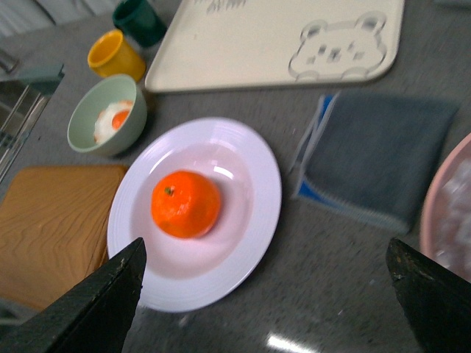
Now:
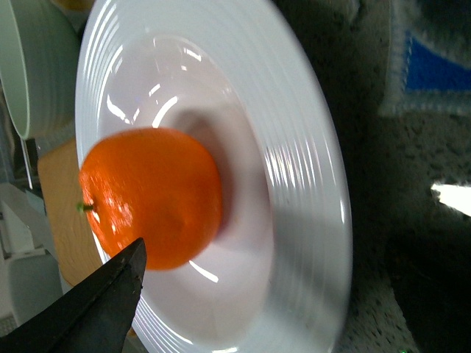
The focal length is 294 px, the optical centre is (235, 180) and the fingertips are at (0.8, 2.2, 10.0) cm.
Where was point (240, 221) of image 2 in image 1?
[221, 228]
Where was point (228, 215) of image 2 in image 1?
[215, 225]
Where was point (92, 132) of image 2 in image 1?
[149, 166]
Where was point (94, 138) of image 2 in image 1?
[149, 169]
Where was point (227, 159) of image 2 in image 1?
[224, 201]
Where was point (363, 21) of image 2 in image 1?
[291, 174]
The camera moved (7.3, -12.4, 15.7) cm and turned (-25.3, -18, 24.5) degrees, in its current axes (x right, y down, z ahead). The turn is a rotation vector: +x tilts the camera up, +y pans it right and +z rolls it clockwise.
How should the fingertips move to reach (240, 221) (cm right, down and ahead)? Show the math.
Match in image 1: (221, 228)
Lens distortion: small
With the camera's turn undone = (221, 228) rotated by (25.3, 18, -24.5) degrees = (308, 78)
Parallax in y = 78 − 221 = -143 px
Pixels from centre = 78 − 180 = -102 px
Depth = (focal length × move down − pixels from centre × move ahead) / parallax = (294 × (-12.4) − (-102) × 15.7) / (-143) = (-3645.6 − (-1601.4)) / (-143) = -2044.2 / (-143) = 14.3 cm
Right of the camera = (x − centre x) × depth / focal length = (240 − 235) × 14.3 / 294 = 0.2 cm
Down from the camera = (y − centre y) × depth / focal length = (221 − 180) × 14.3 / 294 = 2.0 cm
From the fingertips = (right, down, depth) − fingertips = (0.2, 2.0, 14.3) − (0.8, 2.2, 10.0) = (-0.6, -0.2, 4.3) cm
If I closed now, would that point be between the fingertips? no
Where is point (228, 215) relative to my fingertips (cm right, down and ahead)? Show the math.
Match in image 1: (215, 225)
Lens distortion: small
With the camera's turn undone = (215, 225) rotated by (25.3, 18, -24.5) degrees = (301, 78)
Parallax in y = 78 − 215 = -137 px
Pixels from centre = 78 − 180 = -102 px
Depth = (focal length × move down − pixels from centre × move ahead) / parallax = (294 × (-12.4) − (-102) × 15.7) / (-137) = (-3645.6 − (-1601.4)) / (-137) = -2044.2 / (-137) = 14.9 cm
Right of the camera = (x − centre x) × depth / focal length = (228 − 235) × 14.9 / 294 = -0.4 cm
Down from the camera = (y − centre y) × depth / focal length = (215 − 180) × 14.9 / 294 = 1.8 cm
From the fingertips = (right, down, depth) − fingertips = (-0.4, 1.8, 14.9) − (0.8, 2.2, 10.0) = (-1.2, -0.4, 4.9) cm
If I closed now, would that point be between the fingertips? no
